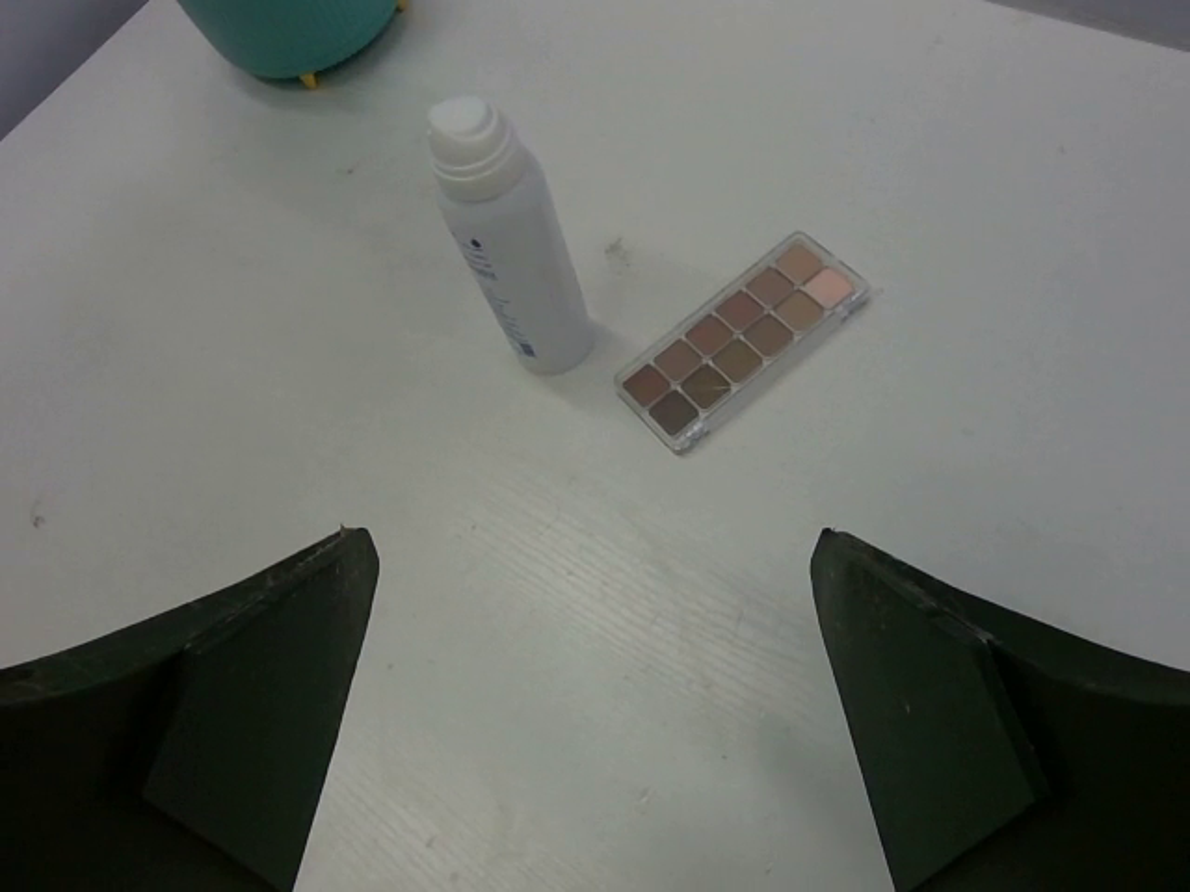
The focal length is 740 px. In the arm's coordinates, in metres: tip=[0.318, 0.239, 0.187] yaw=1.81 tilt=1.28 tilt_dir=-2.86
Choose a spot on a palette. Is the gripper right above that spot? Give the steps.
Palette: at (800, 292)
Spot straight below the gripper: (663, 665)
Error right in the image ~ 0.078 m
Error up in the image ~ 0.181 m
Image right, in the arm's axes = (cos(yaw), sin(yaw)) = (cos(1.81), sin(1.81)) = (-0.237, 0.972)
Image up, in the arm's axes = (-sin(yaw), cos(yaw)) = (-0.972, -0.237)
Move = error right * image right + error up * image up = 0.078 * (-0.237, 0.972) + 0.181 * (-0.972, -0.237) = (-0.194, 0.033) m
New position = tip + move = (0.318, 0.239) + (-0.194, 0.033) = (0.124, 0.272) m
Distance to move = sqrt((-0.194)**2 + 0.033**2) = 0.197 m
Lined up (within 0.02 m)? 0.197 >= 0.02, so no
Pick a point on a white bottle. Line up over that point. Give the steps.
White bottle: at (493, 194)
Spot straight below the gripper: (663, 665)
Error right in the image ~ -0.045 m
Error up in the image ~ 0.151 m
Image right, in the arm's axes = (cos(yaw), sin(yaw)) = (cos(1.81), sin(1.81)) = (-0.237, 0.972)
Image up, in the arm's axes = (-sin(yaw), cos(yaw)) = (-0.972, -0.237)
Move = error right * image right + error up * image up = -0.045 * (-0.237, 0.972) + 0.151 * (-0.972, -0.237) = (-0.136, -0.080) m
New position = tip + move = (0.318, 0.239) + (-0.136, -0.080) = (0.182, 0.159) m
Distance to move = sqrt((-0.136)**2 + (-0.080)**2) = 0.158 m
Lined up before the move (within 0.02 m)? 0.158 >= 0.02, so no
